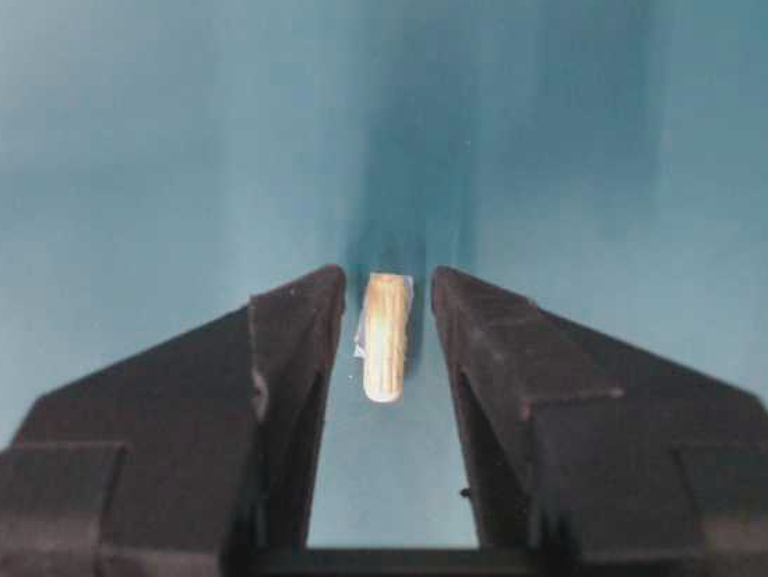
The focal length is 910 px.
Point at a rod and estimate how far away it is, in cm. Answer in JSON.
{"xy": [387, 333], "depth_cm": 17.0}
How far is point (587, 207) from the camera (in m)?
0.183
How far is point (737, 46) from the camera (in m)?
0.176
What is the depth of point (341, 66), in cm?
17.5
